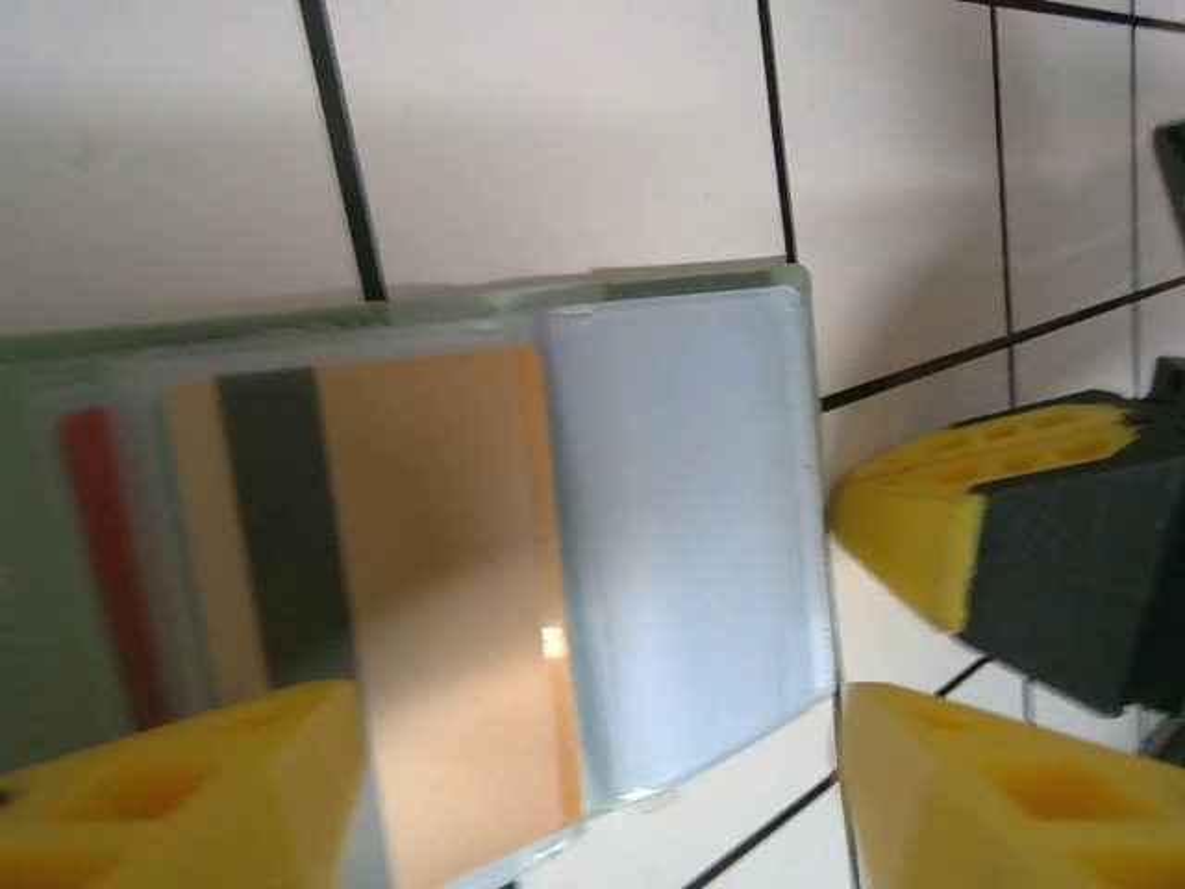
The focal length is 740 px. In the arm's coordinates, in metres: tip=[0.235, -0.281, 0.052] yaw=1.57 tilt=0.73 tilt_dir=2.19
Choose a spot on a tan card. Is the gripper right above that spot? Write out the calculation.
Tan card: at (447, 558)
Going straight down, the gripper lands at: (481, 648)
Error right in the image ~ -0.006 m
Error up in the image ~ 0.016 m
Image right, in the arm's axes = (cos(yaw), sin(yaw)) = (cos(1.57), sin(1.57)) = (0.001, 1.000)
Image up, in the arm's axes = (-sin(yaw), cos(yaw)) = (-1.000, 0.001)
Move = error right * image right + error up * image up = -0.006 * (0.001, 1.000) + 0.016 * (-1.000, 0.001) = (-0.016, -0.006) m
Target = tip + move = (0.235, -0.281) + (-0.016, -0.006) = (0.219, -0.287) m
Length of the move = sqrt((-0.016)**2 + (-0.006)**2) = 0.017 m
Lined up (within 0.02 m)? 0.017 < 0.02, so yes
